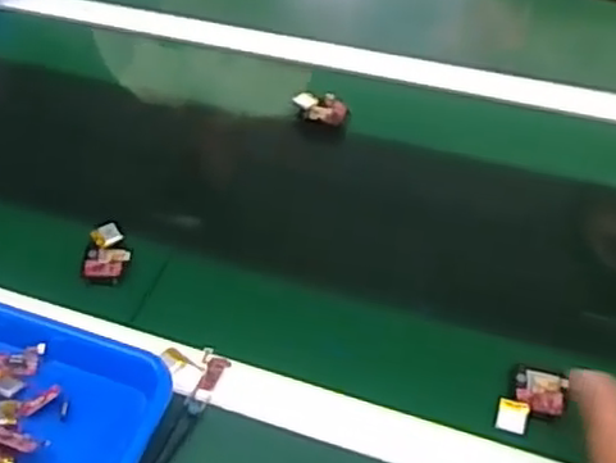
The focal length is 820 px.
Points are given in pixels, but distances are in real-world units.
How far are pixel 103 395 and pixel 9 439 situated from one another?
7.4 cm

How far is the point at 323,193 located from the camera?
52.38 inches

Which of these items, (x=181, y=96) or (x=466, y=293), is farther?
(x=181, y=96)

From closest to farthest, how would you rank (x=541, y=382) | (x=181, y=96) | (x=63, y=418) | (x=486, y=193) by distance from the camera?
(x=63, y=418) < (x=541, y=382) < (x=486, y=193) < (x=181, y=96)

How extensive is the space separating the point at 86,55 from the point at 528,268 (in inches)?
36.76

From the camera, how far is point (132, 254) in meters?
0.664

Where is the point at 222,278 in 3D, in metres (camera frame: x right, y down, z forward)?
(-0.070, 0.038, 0.658)

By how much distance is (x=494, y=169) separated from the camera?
129.5cm

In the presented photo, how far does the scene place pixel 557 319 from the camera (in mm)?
1305

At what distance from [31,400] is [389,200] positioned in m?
0.864

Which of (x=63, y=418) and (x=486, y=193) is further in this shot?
(x=486, y=193)

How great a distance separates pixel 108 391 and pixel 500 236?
87.4 centimetres

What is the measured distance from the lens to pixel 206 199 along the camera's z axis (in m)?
1.728

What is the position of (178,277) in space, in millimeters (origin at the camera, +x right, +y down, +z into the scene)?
(-105, 37, 656)

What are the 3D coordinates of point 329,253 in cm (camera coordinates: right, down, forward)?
(3.2, 3.7, 136.5)

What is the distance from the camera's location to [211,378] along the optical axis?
588mm

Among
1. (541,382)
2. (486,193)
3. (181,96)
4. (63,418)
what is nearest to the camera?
(63,418)

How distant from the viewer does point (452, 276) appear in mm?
1344

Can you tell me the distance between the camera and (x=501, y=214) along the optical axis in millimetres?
1311

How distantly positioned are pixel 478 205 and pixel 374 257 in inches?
6.91

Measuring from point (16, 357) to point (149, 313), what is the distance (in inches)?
4.43

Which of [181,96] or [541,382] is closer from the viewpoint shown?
[541,382]

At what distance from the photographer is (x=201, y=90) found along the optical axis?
1.550m
